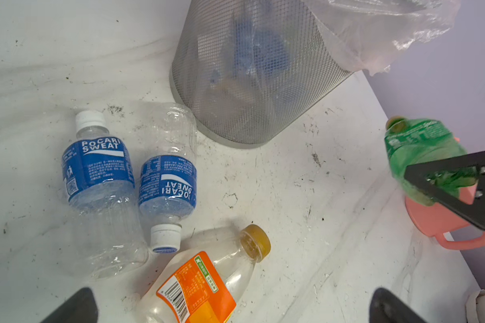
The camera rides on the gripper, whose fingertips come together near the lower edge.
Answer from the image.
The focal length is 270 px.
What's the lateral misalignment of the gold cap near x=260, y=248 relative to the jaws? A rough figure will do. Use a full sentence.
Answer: The left-right offset of the gold cap near x=260, y=248 with respect to the end effector is 3 cm right.
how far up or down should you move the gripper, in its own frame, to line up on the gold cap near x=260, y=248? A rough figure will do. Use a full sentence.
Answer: For the arm to point straight at the gold cap near x=260, y=248, its up/down shift in gripper coordinates is 15 cm down.
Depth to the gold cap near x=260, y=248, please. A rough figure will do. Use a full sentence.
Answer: The gold cap near x=260, y=248 is at a depth of 31 cm.
